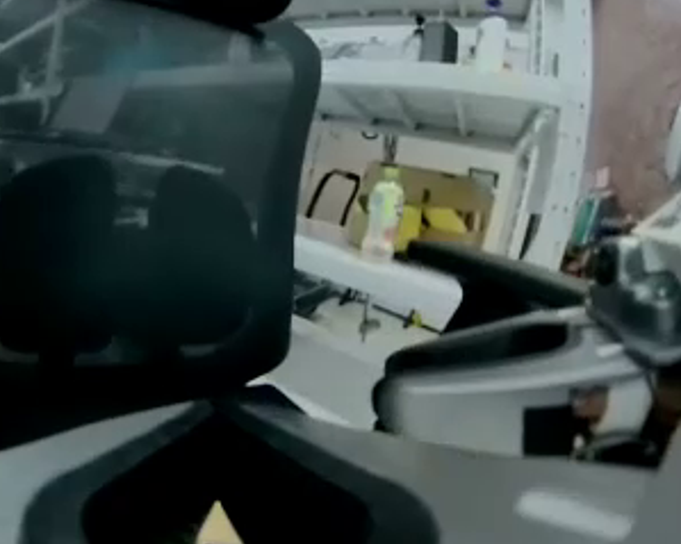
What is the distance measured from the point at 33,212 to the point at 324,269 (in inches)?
21.82

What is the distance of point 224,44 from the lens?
14.79 inches

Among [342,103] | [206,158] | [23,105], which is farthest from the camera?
[342,103]

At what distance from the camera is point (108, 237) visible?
0.311m

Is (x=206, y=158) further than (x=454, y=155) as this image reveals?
No

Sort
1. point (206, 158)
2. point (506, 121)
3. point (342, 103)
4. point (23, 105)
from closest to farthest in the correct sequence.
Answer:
1. point (23, 105)
2. point (206, 158)
3. point (506, 121)
4. point (342, 103)

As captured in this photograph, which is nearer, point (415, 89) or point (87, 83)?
point (87, 83)

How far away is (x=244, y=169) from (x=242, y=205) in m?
0.048

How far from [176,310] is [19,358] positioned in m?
0.200

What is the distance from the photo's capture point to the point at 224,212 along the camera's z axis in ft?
1.334

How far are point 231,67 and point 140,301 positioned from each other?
0.328m

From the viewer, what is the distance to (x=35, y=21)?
209 mm

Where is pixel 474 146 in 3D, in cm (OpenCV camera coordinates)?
(44.6, -38.3, 111.3)

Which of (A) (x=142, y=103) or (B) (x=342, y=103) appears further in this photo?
(B) (x=342, y=103)

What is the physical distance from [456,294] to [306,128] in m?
0.394

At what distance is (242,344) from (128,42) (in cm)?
42.7

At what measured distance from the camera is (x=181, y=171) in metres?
0.358

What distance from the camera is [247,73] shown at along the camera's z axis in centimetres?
40.2

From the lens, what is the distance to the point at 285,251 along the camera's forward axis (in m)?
0.471

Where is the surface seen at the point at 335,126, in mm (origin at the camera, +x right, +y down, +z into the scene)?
(6, -537, 1248)

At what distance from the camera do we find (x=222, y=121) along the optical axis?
1.273 feet

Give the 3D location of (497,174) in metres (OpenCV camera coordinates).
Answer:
(0.904, -0.520, 1.973)

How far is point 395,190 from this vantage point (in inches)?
27.94
